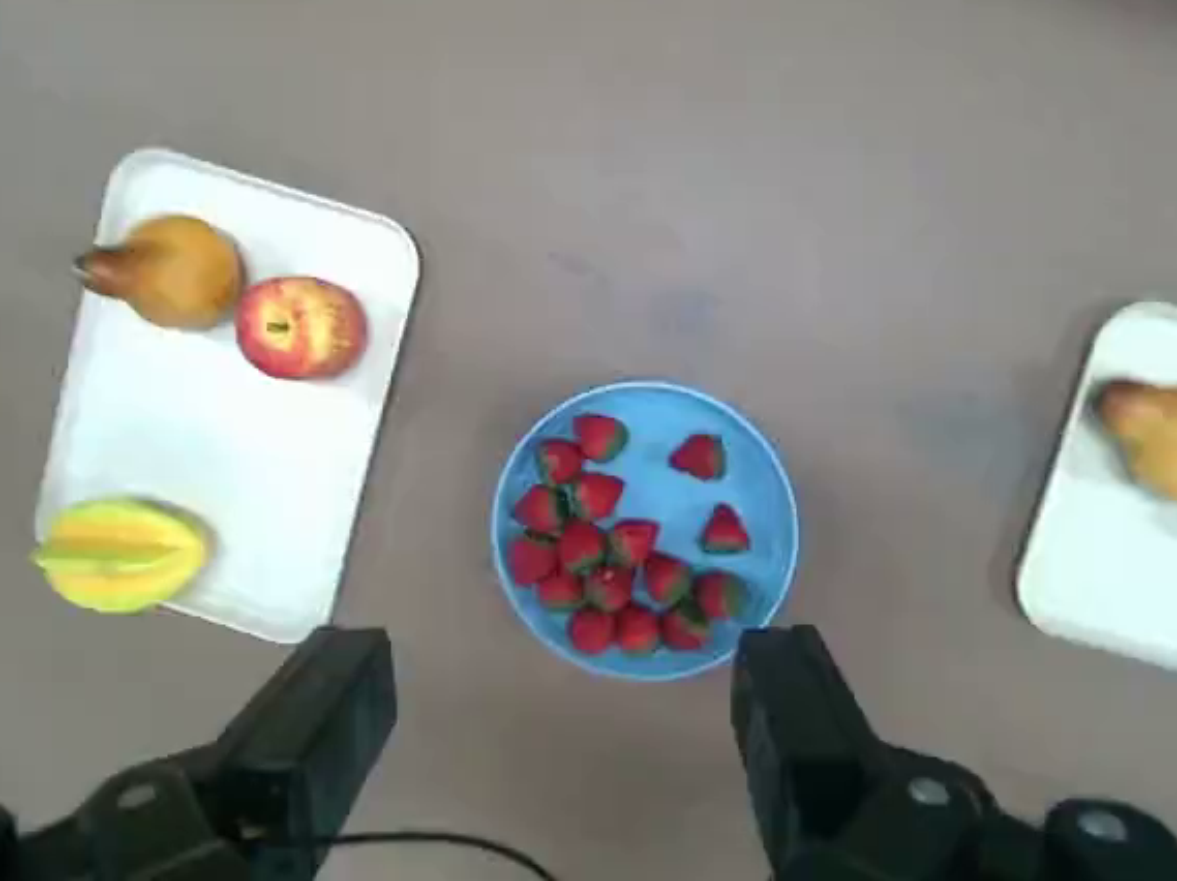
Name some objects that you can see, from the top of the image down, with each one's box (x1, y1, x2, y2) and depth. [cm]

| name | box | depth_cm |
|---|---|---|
| white tray | [35, 149, 420, 643] | 55.8 |
| red apple | [236, 277, 368, 378] | 48.7 |
| blue plate | [492, 381, 798, 680] | 52.8 |
| red strawberry | [668, 434, 726, 480] | 51.8 |
| red strawberry | [536, 438, 583, 484] | 51.1 |
| red strawberry | [569, 472, 625, 519] | 51.2 |
| red strawberry | [513, 484, 565, 536] | 51.7 |
| red strawberry | [699, 503, 751, 554] | 50.9 |
| red strawberry | [608, 519, 660, 569] | 51.1 |
| red strawberry | [556, 519, 606, 575] | 51.5 |
| red strawberry | [507, 536, 556, 585] | 52.1 |
| red strawberry | [643, 552, 691, 606] | 51.3 |
| red strawberry | [583, 567, 633, 612] | 51.6 |
| red strawberry | [536, 569, 583, 612] | 52.2 |
| red strawberry | [693, 571, 749, 618] | 51.4 |
| red strawberry | [660, 600, 710, 651] | 51.7 |
| red strawberry | [614, 602, 660, 654] | 51.8 |
| red strawberry | [567, 608, 614, 654] | 52.2 |

